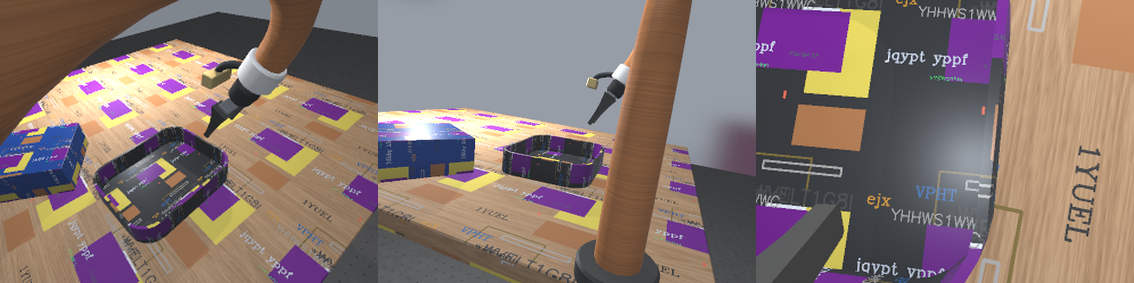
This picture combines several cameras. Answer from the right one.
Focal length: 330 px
From the lens, the tray seen at (812, 92) is about 21.6 cm away.
In camera coordinates, the point at (1067, 250) has a depth of 17.7 cm.
The picture puts the point at (896, 123) at a depth of 20.3 cm.
The point at (1118, 148) lies at a distance from the tray seen at (812, 92) of about 18.8 cm.
Between the point at (1062, 48) and the point at (1125, 207), the distance is 9.9 cm.
Straight-line distance, the point at (1067, 250) to the point at (923, 110): 11.5 cm.
